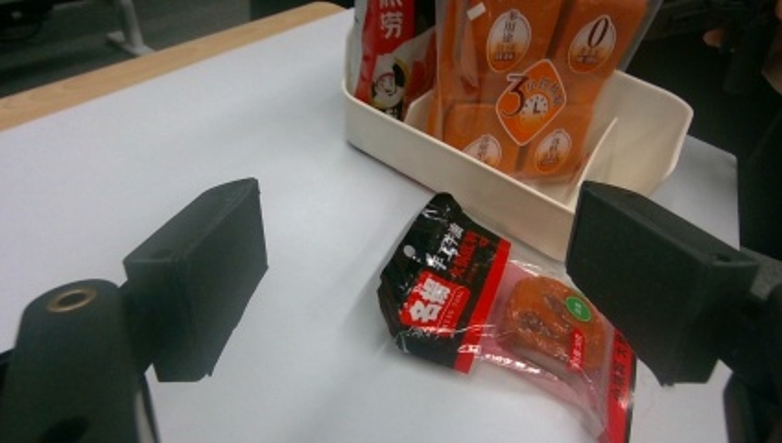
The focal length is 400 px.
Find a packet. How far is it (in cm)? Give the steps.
Pixel: (476, 307)
Endpoints: (395, 250), (630, 417)
Size in the image = sqrt((630 - 395)**2 + (417 - 250)**2) = 288 px
Physical size ~ 15.3 cm
Distance from the camera = focal length * physical size / size in the image = 400 * 15.3 / 288 = 21.2 cm
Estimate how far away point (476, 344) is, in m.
0.214
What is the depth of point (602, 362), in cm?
22.1
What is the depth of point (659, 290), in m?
0.075
